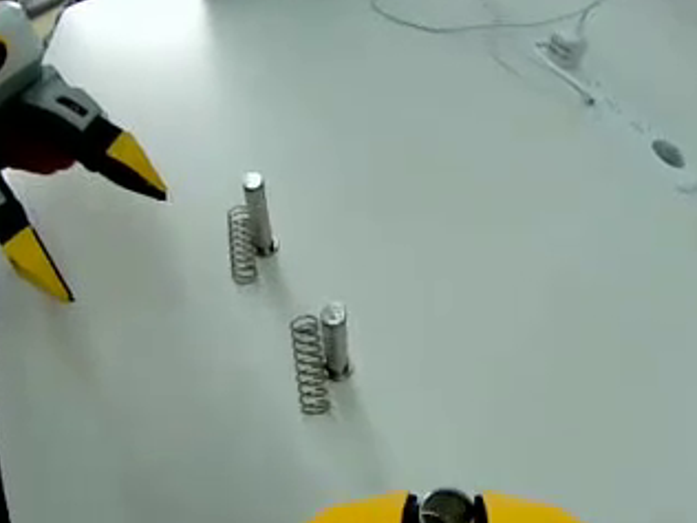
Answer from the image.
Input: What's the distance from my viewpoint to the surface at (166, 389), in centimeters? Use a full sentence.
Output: From the viewpoint of this photo, the surface at (166, 389) is 24 centimeters away.
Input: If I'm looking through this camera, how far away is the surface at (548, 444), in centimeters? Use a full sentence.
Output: The distance from the camera to the surface at (548, 444) is 22 centimeters.
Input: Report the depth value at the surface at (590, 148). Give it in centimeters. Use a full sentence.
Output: The depth of the surface at (590, 148) is 37 centimeters.
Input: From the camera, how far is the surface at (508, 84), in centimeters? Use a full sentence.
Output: The surface at (508, 84) has a depth from the camera of 42 centimeters.
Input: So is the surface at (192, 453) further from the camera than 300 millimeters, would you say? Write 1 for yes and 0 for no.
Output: 0
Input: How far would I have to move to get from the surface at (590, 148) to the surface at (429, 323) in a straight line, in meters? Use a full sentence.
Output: The distance from the surface at (590, 148) to the surface at (429, 323) is 0.24 meters.
